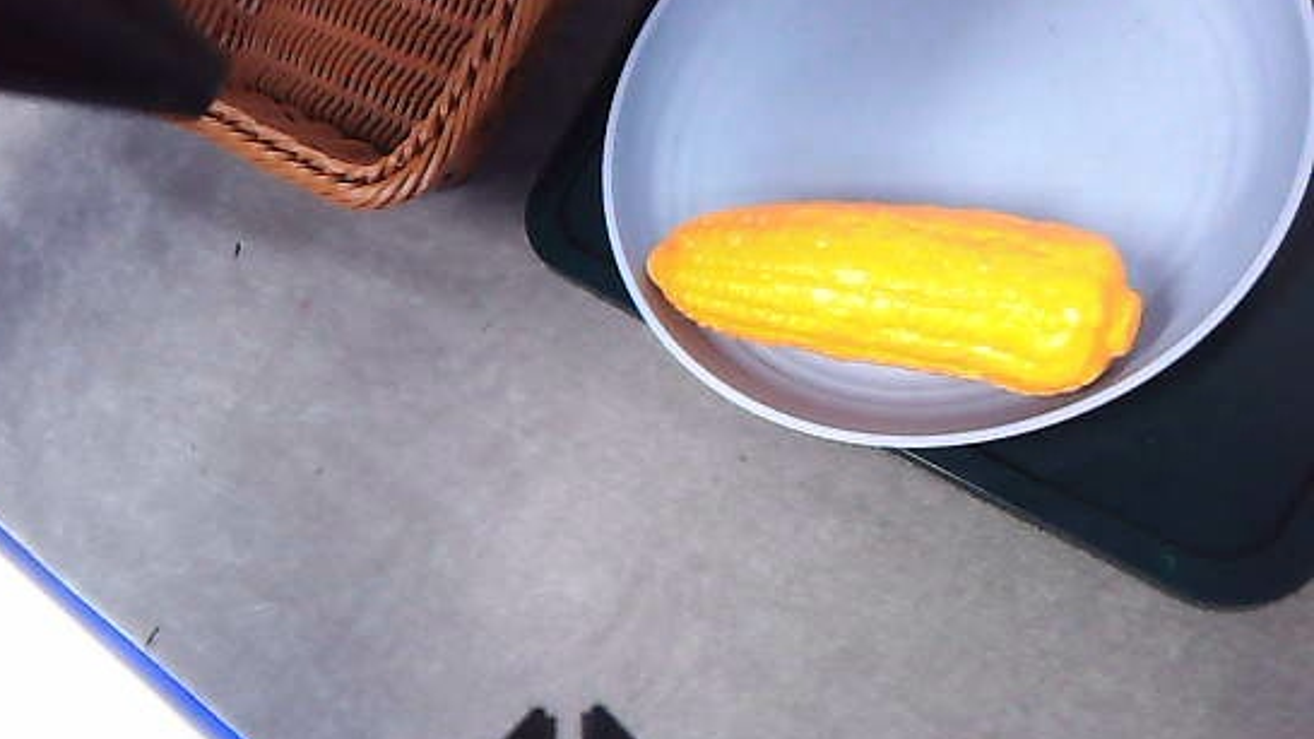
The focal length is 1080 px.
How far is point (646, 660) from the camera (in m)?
0.343
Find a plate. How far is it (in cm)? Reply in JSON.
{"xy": [930, 49], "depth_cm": 34.9}
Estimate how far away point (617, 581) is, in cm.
35.3
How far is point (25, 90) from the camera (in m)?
0.109
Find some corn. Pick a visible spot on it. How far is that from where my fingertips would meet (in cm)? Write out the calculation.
Where the fingertips would meet: at (571, 738), depth ~ 12.3 cm
Corn: at (894, 297), depth ~ 29.1 cm
Forward = object depth - fingertip depth = 29.1 - 12.3 = 16.8 cm
Right of the fingertips ~ 8.8 cm
Down from the fingertips ~ -7.8 cm
Distance = sqrt(forward**2 + right**2 + down**2) = sqrt(16.8**2 + 8.8**2 + (-7.8)**2) = 20.5 cm
